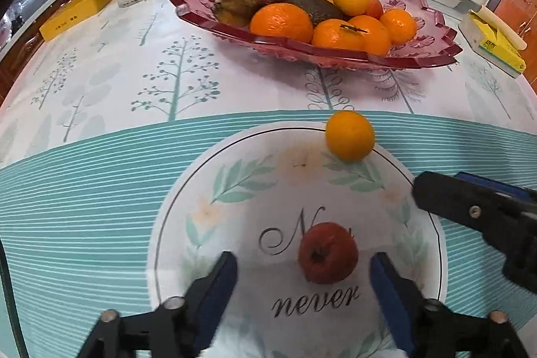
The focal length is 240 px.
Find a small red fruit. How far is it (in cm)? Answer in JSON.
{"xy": [327, 253], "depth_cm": 11.8}
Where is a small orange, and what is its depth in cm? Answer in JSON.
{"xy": [349, 135], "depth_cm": 14.7}
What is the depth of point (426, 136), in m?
0.193
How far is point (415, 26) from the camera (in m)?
0.173
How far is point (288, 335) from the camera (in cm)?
12.4
